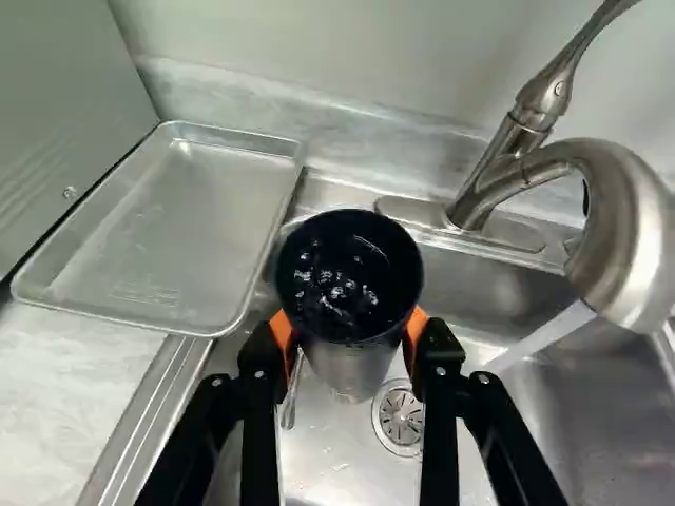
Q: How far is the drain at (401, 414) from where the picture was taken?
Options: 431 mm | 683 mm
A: 431 mm
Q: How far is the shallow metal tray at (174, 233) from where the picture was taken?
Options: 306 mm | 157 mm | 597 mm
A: 306 mm
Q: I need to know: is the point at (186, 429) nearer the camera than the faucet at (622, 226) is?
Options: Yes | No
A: Yes
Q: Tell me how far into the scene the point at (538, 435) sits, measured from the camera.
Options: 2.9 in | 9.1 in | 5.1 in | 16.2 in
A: 16.2 in
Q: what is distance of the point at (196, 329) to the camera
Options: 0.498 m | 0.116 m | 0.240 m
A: 0.240 m
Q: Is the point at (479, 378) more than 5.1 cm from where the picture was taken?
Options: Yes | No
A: Yes
